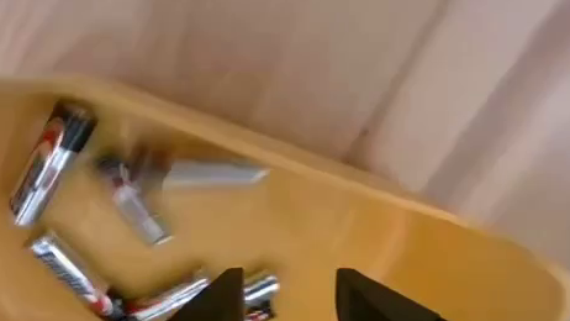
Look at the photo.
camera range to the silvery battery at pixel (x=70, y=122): 14.5 cm
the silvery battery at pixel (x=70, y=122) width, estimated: 1.3 cm
